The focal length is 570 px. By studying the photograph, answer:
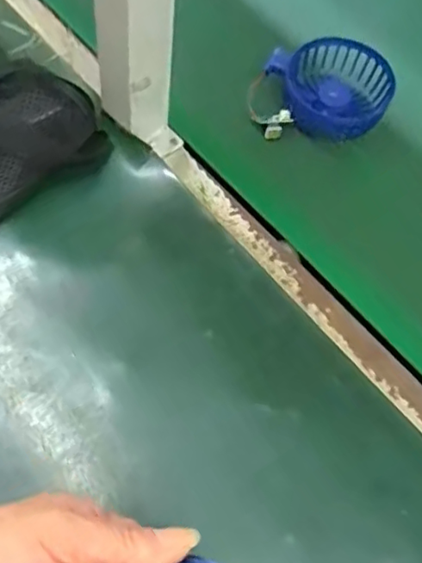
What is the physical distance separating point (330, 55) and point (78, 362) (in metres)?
0.340

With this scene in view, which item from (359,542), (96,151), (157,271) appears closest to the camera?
(359,542)

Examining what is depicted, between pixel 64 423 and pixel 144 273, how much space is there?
0.402 ft

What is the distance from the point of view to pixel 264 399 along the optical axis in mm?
381

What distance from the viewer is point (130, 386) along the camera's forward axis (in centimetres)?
38.0

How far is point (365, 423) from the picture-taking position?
0.373 m

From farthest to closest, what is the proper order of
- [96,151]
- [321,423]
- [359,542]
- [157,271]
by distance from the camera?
[96,151] > [157,271] > [321,423] > [359,542]

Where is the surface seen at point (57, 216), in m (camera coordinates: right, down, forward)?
(-0.118, -0.048, 0.440)

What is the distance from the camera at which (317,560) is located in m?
0.332

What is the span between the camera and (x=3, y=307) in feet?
1.315

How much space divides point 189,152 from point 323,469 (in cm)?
26.8

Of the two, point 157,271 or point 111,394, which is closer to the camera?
point 111,394

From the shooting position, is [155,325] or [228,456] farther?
[155,325]

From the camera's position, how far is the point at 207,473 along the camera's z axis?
35.7 cm

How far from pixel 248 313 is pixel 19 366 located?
6.49 inches

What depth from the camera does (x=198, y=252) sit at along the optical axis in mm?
427

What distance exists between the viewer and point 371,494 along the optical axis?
1.143 feet

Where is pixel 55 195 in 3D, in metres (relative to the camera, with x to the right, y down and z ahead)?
(-0.121, -0.064, 0.449)

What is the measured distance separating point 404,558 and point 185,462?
0.147m

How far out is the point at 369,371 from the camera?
15.94 inches

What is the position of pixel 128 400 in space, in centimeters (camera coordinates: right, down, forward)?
(-5.6, 8.1, 37.6)

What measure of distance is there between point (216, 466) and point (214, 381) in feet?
0.188
